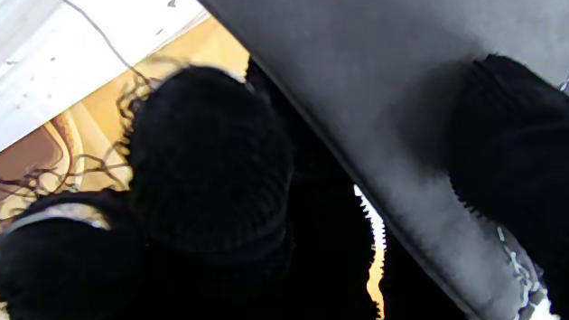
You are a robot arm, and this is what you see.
[INFO] range to point (102, 6): 360 mm
[INFO] point (561, 275) z distance from camera: 62 mm
[INFO] d_depth(point (180, 4), point (400, 211)): 369 mm
[INFO] point (250, 165) distance from lens: 68 mm
[INFO] camera range to point (566, 132): 71 mm
[INFO] point (558, 121) camera depth: 73 mm
